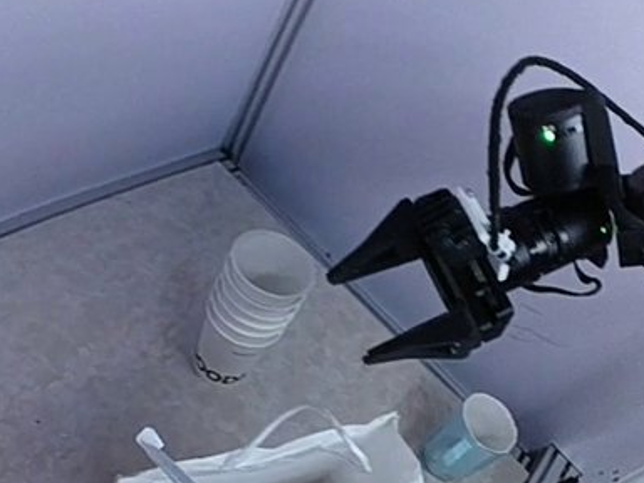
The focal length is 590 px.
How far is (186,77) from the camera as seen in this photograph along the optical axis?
2.701 feet

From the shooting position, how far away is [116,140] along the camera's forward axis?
0.80 meters

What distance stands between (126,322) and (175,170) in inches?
12.54

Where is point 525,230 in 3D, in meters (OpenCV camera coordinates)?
(0.140, -0.009, 0.393)

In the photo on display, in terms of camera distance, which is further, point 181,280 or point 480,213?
point 181,280

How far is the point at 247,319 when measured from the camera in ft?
1.92

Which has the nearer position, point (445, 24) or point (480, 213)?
point (480, 213)

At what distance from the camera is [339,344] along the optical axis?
813mm

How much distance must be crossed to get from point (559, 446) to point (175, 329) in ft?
2.01

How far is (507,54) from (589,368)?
0.45 meters

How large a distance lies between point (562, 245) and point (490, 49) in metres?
0.43

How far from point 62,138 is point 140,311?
0.25 m

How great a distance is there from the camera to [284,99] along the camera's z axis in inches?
38.03

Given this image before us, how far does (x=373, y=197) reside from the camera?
922mm

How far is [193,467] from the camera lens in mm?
330

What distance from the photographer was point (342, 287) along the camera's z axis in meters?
0.90

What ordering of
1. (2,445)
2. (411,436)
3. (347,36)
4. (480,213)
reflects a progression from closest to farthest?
(480,213) < (2,445) < (411,436) < (347,36)

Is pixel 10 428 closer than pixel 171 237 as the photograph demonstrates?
Yes

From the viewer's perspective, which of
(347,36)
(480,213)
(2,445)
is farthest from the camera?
(347,36)

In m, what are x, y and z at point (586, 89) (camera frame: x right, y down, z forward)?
(0.180, -0.108, 0.373)

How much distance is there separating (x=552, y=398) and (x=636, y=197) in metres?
0.55

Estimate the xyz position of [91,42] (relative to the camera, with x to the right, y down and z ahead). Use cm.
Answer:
(-27.1, -23.8, 64.1)

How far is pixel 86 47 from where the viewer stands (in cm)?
64.1
